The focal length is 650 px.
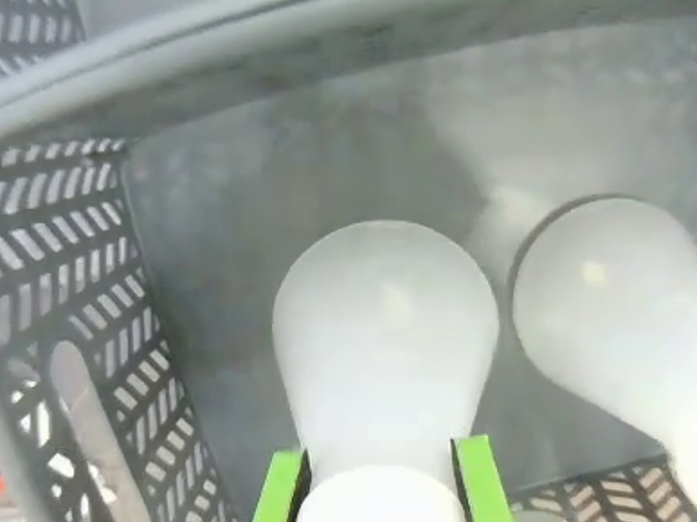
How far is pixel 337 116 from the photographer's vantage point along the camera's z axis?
25.5 cm

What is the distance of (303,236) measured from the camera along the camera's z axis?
0.27m

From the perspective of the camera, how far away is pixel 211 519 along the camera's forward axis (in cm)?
27.9

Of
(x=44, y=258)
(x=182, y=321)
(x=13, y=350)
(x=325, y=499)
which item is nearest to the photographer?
(x=325, y=499)

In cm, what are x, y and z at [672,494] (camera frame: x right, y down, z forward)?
(14.9, 10.4, 26.0)

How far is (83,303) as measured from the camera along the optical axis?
220mm

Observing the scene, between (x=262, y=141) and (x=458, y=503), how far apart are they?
0.579 feet

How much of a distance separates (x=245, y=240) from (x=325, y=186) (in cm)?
4.0

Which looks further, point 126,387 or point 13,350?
point 126,387

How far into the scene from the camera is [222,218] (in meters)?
0.27

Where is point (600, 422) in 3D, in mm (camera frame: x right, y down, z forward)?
(118, 74, 284)

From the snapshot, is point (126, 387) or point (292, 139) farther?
point (292, 139)

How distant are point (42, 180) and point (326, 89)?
0.11 metres

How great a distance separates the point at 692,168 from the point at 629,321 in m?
0.10

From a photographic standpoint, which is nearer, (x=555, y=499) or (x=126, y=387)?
(x=126, y=387)

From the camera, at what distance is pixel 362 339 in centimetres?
17.6

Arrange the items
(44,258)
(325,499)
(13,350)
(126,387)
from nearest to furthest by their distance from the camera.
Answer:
(325,499)
(13,350)
(44,258)
(126,387)

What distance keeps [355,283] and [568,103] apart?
0.12 m

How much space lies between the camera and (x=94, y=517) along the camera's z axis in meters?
0.20

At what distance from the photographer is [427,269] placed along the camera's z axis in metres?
0.21

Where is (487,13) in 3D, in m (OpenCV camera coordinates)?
(0.039, -0.070, 0.174)

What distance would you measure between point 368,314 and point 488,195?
0.10m

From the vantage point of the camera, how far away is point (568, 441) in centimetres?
28.7
